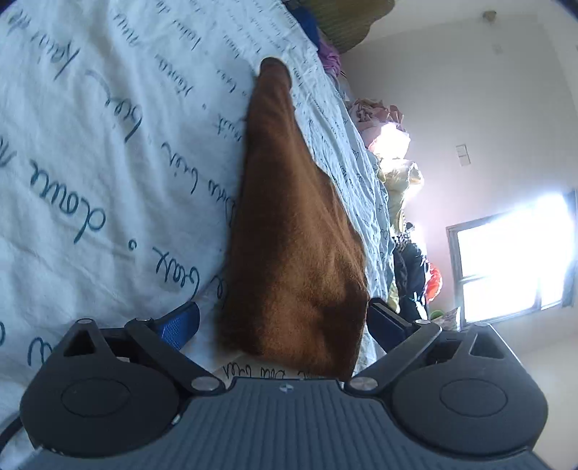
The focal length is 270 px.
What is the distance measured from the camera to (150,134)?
0.463ft

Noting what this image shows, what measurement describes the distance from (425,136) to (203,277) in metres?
2.27

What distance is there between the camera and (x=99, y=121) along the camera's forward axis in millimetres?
108

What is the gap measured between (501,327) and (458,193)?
1.52 meters

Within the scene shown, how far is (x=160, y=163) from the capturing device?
146 millimetres

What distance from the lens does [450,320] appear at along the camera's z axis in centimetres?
209.8

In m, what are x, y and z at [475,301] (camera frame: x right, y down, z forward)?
(1.880, 0.581, 2.126)

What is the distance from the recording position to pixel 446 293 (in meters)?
2.20

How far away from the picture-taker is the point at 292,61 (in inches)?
15.96

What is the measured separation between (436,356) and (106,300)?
0.14 meters

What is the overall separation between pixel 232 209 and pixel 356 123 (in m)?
0.96

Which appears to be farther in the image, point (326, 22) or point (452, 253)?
point (452, 253)

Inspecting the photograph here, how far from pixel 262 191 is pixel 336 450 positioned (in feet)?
0.56

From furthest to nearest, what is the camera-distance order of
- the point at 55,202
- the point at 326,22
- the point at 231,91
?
1. the point at 326,22
2. the point at 231,91
3. the point at 55,202

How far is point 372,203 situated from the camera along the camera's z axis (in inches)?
25.55

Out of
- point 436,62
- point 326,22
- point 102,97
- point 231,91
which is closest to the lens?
point 102,97

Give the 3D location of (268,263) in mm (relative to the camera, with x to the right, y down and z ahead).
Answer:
(-10, 13, 169)

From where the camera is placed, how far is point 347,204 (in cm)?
50.8

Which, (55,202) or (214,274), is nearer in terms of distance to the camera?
(55,202)

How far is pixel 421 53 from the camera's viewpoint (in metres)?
1.61

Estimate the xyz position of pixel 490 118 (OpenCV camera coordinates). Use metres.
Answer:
(1.694, -1.017, 1.554)

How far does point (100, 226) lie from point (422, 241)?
1497mm

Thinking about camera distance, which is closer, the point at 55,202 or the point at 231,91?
the point at 55,202
